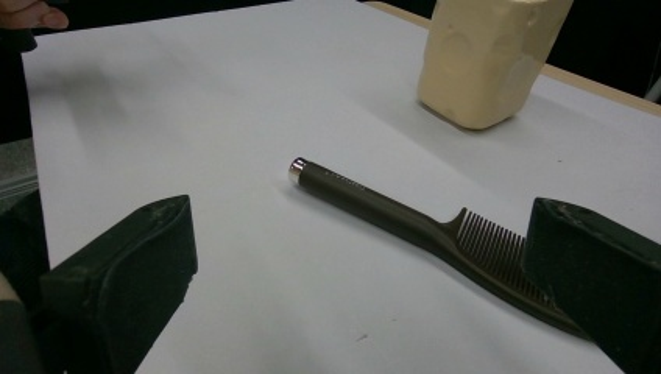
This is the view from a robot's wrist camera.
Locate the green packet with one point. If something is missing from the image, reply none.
none
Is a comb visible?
Yes
